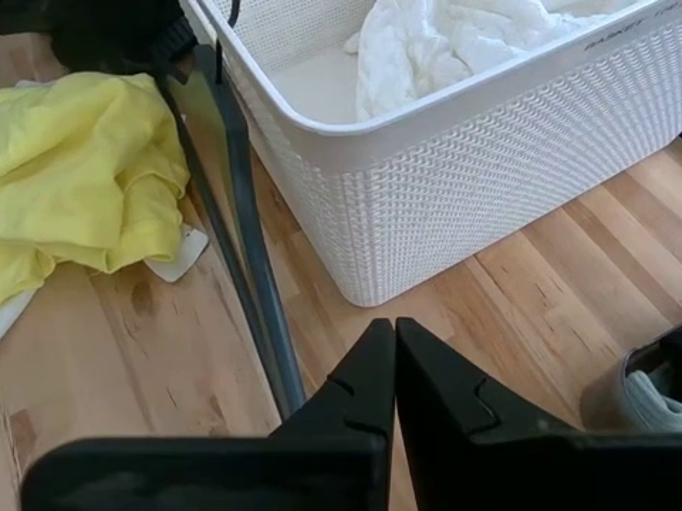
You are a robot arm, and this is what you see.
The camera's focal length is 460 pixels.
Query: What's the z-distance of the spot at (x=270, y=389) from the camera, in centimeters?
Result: ~33.1 cm.
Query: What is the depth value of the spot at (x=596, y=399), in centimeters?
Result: ~29.6 cm.
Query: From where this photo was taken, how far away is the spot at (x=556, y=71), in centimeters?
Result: ~17.8 cm.
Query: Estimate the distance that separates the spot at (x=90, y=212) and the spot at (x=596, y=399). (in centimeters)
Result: ~37.1 cm.
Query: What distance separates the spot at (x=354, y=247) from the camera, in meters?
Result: ~0.239 m.
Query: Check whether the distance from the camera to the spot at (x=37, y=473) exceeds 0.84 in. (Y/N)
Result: Y.
